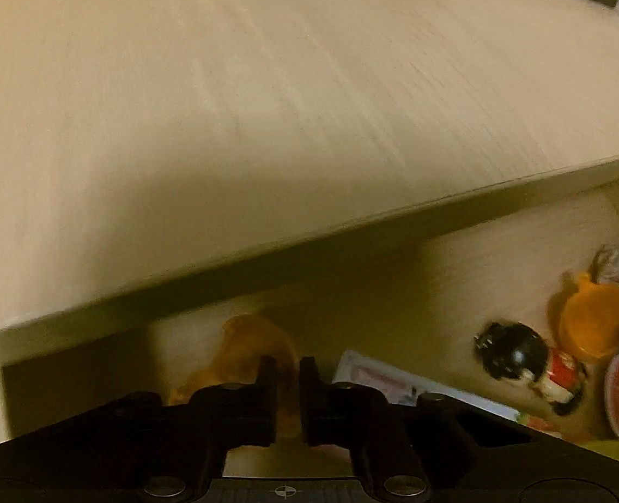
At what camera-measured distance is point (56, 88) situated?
0.081m

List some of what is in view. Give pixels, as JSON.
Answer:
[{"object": "orange cup", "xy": [594, 319]}, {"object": "pink pack", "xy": [381, 377]}, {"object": "open drawer", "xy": [473, 280]}]

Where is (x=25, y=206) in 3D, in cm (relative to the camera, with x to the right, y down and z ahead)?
(-5.4, -0.9, 6.3)

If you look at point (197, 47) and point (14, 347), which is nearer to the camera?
point (14, 347)

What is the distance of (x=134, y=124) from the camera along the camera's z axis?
0.076 m

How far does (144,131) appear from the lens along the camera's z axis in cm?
7.5

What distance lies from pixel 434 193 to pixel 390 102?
0.086ft

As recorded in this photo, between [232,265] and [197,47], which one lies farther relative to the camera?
[197,47]

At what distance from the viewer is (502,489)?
53 millimetres

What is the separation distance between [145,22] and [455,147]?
92mm

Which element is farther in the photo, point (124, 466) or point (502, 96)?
point (502, 96)

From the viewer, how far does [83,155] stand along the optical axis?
0.231 feet

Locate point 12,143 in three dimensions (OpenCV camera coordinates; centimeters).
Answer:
(-6.6, -2.5, 7.1)

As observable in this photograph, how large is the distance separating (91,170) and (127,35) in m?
0.052

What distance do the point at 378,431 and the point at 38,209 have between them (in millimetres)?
81

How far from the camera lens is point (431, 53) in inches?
4.01

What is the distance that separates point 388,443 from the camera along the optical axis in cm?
7.3

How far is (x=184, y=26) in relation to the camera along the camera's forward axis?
0.316 ft
